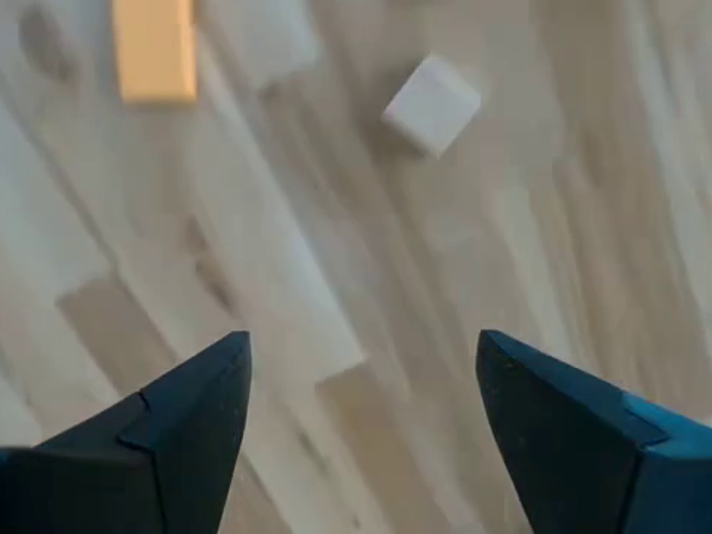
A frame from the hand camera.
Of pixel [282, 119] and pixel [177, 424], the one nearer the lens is pixel [177, 424].
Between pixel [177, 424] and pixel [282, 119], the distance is 17.9 cm.
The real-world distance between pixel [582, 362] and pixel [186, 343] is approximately 21.1 cm.
